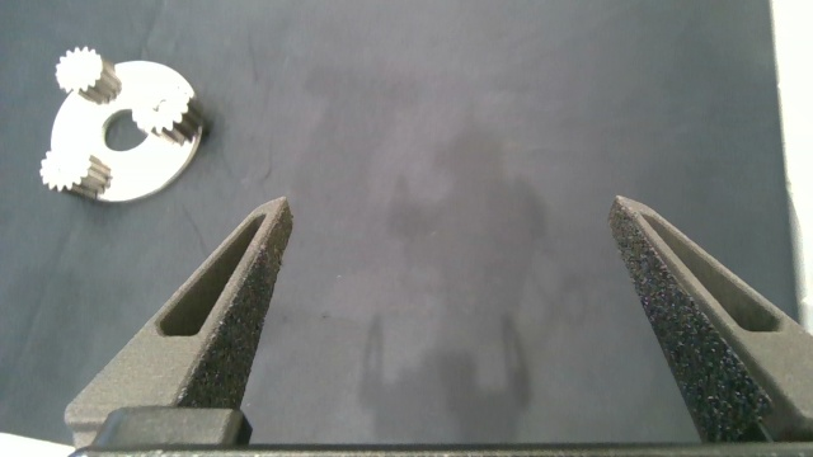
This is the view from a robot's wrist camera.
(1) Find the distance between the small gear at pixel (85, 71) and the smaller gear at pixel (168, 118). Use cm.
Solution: About 9.8cm.
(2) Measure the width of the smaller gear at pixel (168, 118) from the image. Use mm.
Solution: About 47mm.
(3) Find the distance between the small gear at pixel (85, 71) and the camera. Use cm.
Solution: About 36.6cm.
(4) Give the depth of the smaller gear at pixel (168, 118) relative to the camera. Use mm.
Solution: About 350mm.
